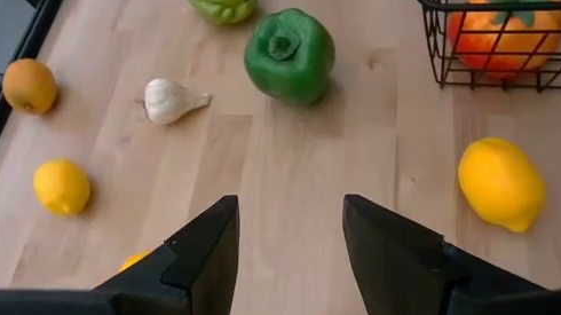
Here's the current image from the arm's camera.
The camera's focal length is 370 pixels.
I'm about to grab the glossy green pepper located at x=290, y=50. How wide is it? No need to be exact. Spell it out.
=> Three inches.
Order the white garlic bulb and the matt yellow lemon located at x=500, y=182 by distance to the camera: which is closest?
=> The matt yellow lemon.
depth of the glossy green pepper located at x=290, y=50
No need to be exact. Spell it out.
=> Twelve inches.
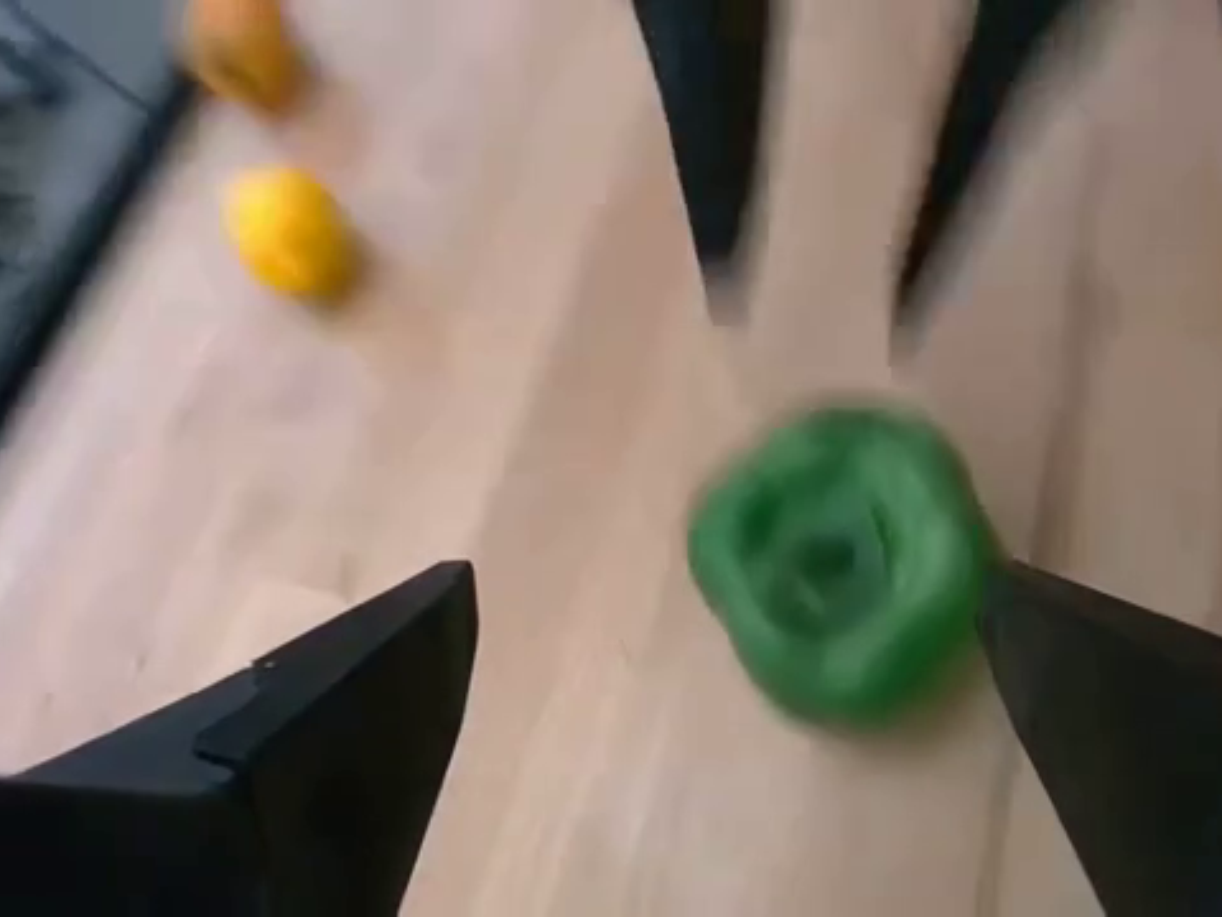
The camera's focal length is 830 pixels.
depth of the green pepper
No need to be exact. Spell it out.
=> Eight inches.
